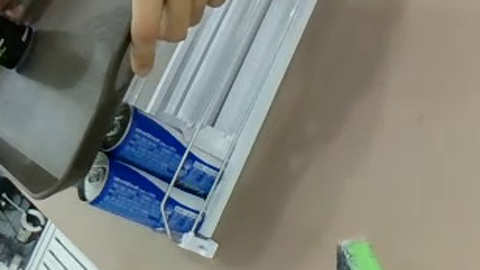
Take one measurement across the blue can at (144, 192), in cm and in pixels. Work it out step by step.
Actual span ≈ 4.7 cm
Opposite edges: (132, 218), (152, 176)
Span in the image = √((152 − 132)² + (218 − 176)²) = 47 px
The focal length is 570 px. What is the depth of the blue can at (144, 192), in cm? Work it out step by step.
Distance = focal length × actual span / span in the image = 570 × 4.7 / 47 = 57.0 cm
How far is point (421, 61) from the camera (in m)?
0.495
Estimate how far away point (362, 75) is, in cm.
53.8
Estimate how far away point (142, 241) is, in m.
0.672
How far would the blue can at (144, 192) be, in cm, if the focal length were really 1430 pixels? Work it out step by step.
Distance = focal length × actual span / span in the image = 1430 × 4.7 / 47 = 143.0 cm
